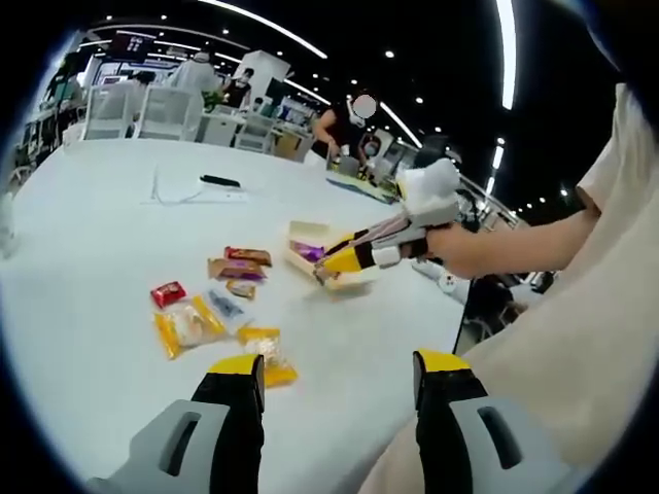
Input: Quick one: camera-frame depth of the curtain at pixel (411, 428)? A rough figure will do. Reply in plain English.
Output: This photo doesn't show any curtain.
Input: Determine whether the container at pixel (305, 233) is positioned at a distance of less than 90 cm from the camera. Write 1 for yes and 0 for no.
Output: 1
